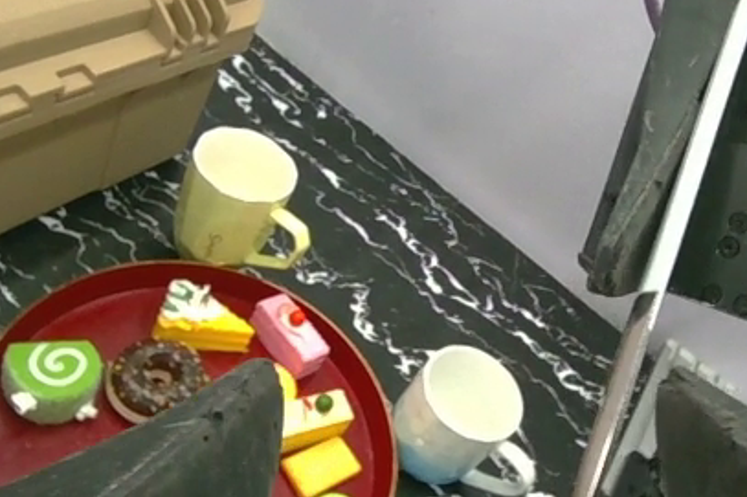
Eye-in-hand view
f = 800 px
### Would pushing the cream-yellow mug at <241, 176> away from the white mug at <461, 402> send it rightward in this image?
No.

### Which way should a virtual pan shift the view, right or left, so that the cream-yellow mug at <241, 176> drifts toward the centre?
Left.

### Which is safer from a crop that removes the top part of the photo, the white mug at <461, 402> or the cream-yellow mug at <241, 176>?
The white mug.

